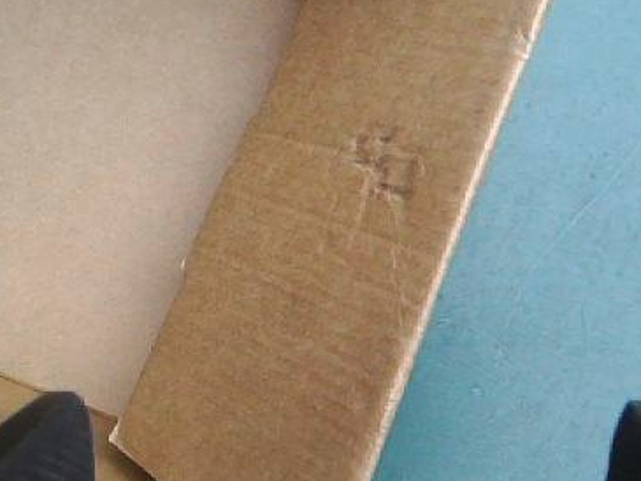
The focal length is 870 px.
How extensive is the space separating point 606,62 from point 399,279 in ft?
0.59

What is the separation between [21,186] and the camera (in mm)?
333

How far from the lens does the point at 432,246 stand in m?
0.20

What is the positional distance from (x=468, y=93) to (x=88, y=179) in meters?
0.18

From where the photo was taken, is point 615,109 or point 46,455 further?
point 615,109

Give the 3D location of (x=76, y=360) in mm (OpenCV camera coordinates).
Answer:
(-90, 45, 325)

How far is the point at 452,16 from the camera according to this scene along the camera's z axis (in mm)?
223

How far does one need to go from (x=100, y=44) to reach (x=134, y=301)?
10.0cm

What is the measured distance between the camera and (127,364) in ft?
1.06

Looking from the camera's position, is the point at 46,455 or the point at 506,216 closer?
the point at 46,455

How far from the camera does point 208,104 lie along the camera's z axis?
1.097 feet

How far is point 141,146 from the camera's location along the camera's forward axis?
33.4 cm

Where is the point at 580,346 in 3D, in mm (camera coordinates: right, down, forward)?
(97, 40, 324)

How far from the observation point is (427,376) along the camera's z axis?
0.33 meters

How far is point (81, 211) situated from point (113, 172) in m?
0.02

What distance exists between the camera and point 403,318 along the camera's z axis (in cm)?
19.9

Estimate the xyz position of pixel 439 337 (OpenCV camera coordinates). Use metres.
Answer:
(0.045, 0.037, 0.327)

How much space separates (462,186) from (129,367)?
17.3 centimetres

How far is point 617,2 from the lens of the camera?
0.34m

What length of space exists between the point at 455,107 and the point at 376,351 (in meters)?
0.06
